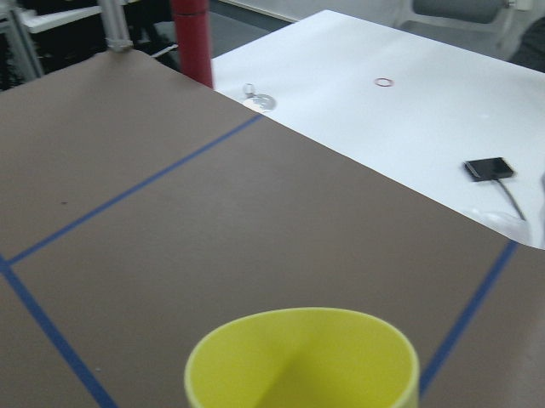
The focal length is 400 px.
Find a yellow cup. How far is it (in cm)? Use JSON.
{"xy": [305, 357], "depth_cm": 16.4}
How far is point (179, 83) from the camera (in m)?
0.70
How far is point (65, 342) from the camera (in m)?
0.36
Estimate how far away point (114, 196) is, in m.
0.50
